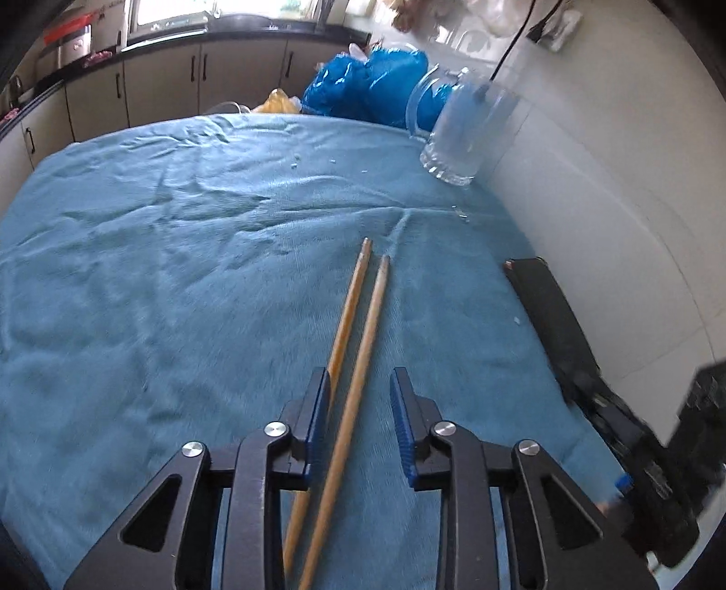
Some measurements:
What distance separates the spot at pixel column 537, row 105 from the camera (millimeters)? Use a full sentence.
The camera is separated from the spot at pixel column 537, row 105 by 325 millimeters.
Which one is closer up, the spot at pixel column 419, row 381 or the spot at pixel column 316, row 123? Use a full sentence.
In the depth comparison of the spot at pixel column 419, row 381 and the spot at pixel column 316, row 123, the closer one is the spot at pixel column 419, row 381.
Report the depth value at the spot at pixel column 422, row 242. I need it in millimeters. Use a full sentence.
In camera coordinates, the spot at pixel column 422, row 242 has a depth of 242 millimeters.
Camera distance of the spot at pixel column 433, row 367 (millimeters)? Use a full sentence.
The camera is separated from the spot at pixel column 433, row 367 by 179 millimeters.
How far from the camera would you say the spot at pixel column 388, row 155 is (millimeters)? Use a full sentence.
The camera sees the spot at pixel column 388, row 155 at a depth of 318 millimeters.
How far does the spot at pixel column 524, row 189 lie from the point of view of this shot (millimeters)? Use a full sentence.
The estimated depth of the spot at pixel column 524, row 189 from the camera is 410 millimeters.
